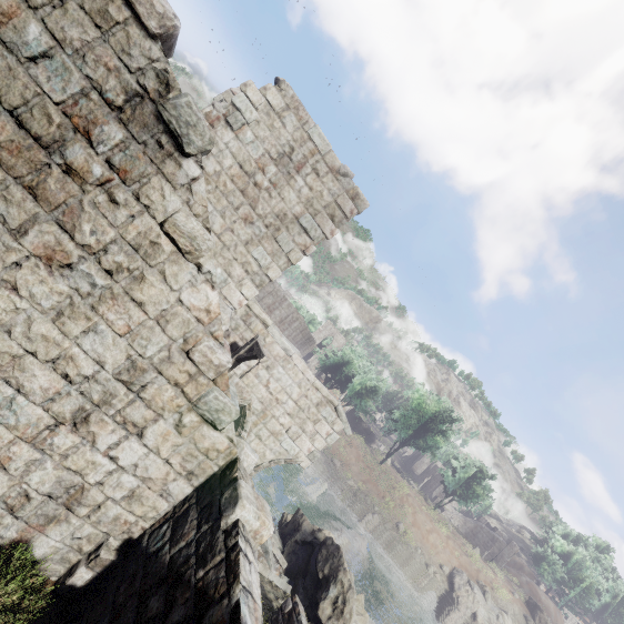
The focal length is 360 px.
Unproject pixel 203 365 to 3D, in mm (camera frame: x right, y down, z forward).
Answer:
(-1692, 837, 5667)

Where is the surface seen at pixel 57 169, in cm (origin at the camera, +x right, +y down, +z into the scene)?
(-315, -177, 449)

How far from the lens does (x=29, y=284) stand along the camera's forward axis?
471 cm

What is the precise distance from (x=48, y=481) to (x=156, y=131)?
5.24 m

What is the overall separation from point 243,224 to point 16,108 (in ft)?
19.4

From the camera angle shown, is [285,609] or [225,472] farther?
[285,609]

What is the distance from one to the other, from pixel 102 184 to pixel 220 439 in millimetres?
4240

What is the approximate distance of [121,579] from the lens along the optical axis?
556cm

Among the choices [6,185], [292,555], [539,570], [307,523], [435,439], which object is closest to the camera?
[6,185]

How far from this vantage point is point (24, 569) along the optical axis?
5.48 metres

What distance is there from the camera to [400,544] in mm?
38278

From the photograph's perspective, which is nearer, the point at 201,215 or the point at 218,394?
the point at 201,215

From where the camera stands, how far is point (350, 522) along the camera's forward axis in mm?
33569

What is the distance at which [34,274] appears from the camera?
4696 mm

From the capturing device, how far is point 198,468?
20.2ft

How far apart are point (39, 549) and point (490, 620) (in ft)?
161

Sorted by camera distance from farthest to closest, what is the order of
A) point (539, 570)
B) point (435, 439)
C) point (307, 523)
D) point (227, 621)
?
1. point (539, 570)
2. point (435, 439)
3. point (307, 523)
4. point (227, 621)

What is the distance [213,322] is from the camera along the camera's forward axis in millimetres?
5602

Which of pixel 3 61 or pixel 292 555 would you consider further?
pixel 292 555

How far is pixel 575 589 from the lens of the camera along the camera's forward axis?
57982mm

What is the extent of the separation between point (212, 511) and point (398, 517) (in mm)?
42718

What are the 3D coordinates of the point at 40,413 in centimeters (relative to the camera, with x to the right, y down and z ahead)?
(-379, 141, 515)

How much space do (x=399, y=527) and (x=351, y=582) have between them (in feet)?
111
